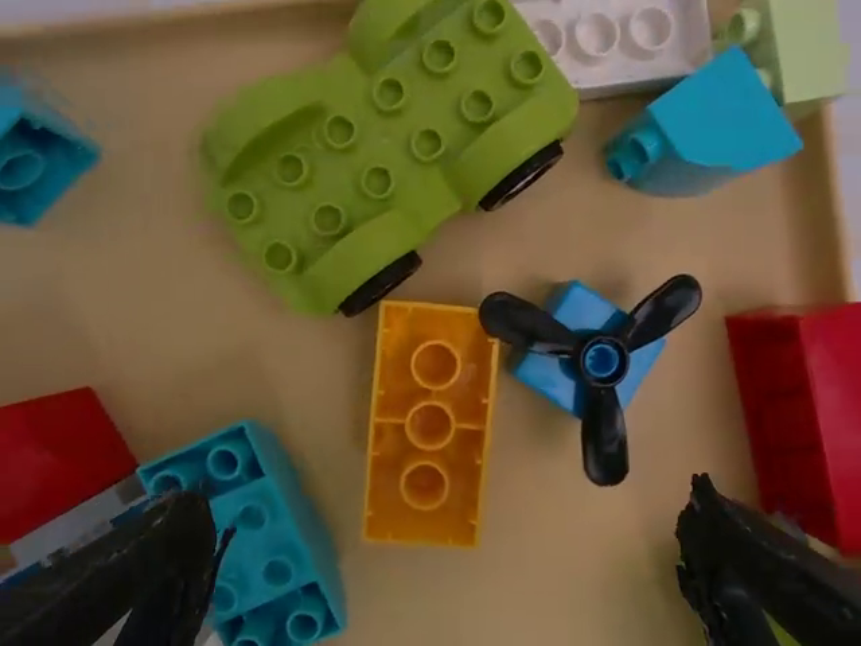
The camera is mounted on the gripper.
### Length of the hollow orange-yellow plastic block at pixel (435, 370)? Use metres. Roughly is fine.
close to 0.06 metres

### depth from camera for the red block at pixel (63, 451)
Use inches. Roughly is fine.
5 inches from the camera.

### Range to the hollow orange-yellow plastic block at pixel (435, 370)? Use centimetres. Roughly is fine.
Estimated at 14 centimetres.

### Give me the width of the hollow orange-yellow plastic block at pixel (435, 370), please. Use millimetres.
Probably around 32 millimetres.

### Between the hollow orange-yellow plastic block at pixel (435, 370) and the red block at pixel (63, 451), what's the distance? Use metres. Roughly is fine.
About 0.10 metres.

